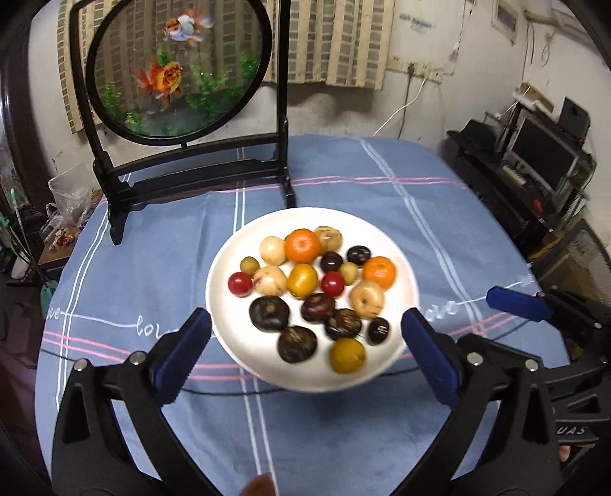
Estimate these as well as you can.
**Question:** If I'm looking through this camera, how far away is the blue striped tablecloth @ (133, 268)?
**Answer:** 0.295 meters

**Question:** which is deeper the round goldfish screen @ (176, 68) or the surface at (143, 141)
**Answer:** the surface at (143, 141)

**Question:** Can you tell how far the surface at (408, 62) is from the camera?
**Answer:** 0.781 meters

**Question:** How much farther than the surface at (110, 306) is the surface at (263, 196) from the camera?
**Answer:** 0.180 meters

